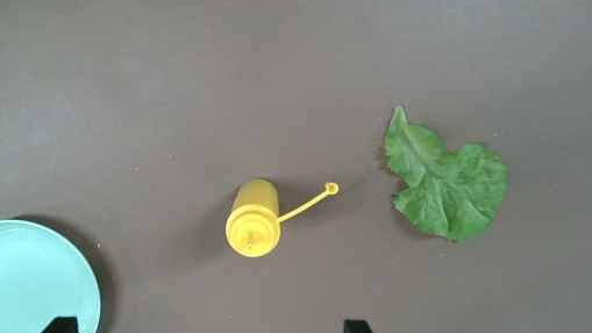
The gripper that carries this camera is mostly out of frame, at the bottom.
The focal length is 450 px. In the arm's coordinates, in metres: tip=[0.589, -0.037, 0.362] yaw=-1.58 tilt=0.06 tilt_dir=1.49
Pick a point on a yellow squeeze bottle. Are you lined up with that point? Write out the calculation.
Yellow squeeze bottle: pixel (254, 222)
Going straight down, the gripper lands at: (246, 201)
Error right in the image ≈ 0.008 m
Error up in the image ≈ -0.013 m
Image right, in the arm's axes = (cos(yaw), sin(yaw)) = (cos(-1.58), sin(-1.58)) = (-0.009, -1.000)
Image up, in the arm's axes = (-sin(yaw), cos(yaw)) = (1.000, -0.009)
Move = error right × image right + error up × image up = 0.008 × (-0.009, -1.000) + (-0.013) × (1.000, -0.009) = (-0.013, -0.008) m
Goal = tip + move = (0.589, -0.037) + (-0.013, -0.008) = (0.576, -0.045) m
Distance to move = √((-0.013)² + (-0.008)²) = 0.015 m
Lined up (within 0.02 m)? 0.015 < 0.02, so yes
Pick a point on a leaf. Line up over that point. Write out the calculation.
Leaf: pixel (453, 196)
Going straight down, the gripper lands at: (246, 201)
Error right in the image ≈ 0.229 m
Error up in the image ≈ -0.016 m
Image right, in the arm's axes = (cos(yaw), sin(yaw)) = (cos(-1.58), sin(-1.58)) = (-0.009, -1.000)
Image up, in the arm's axes = (-sin(yaw), cos(yaw)) = (1.000, -0.009)
Move = error right × image right + error up × image up = 0.229 × (-0.009, -1.000) + (-0.016) × (1.000, -0.009) = (-0.018, -0.229) m
Goal = tip + move = (0.589, -0.037) + (-0.018, -0.229) = (0.571, -0.266) m
Distance to move = √((-0.018)² + (-0.229)²) = 0.230 m
Lined up already (within 0.02 m)? 0.230 ≥ 0.02, so no
